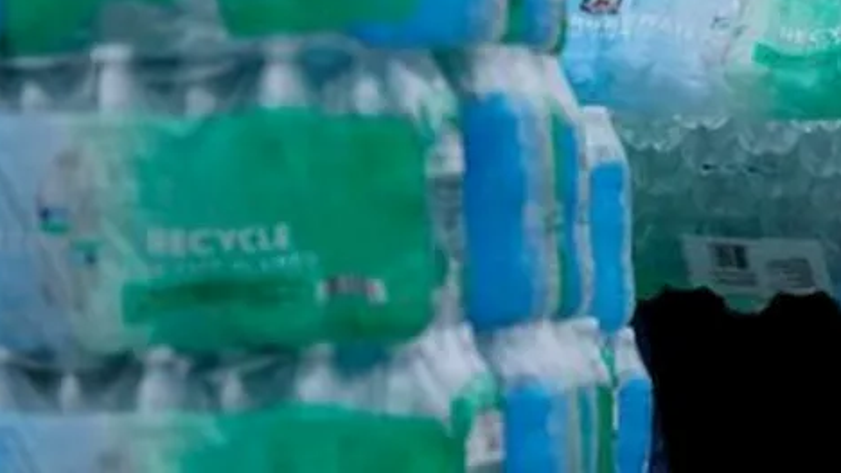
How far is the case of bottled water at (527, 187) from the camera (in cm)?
813.3
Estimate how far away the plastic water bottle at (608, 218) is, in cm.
883.6
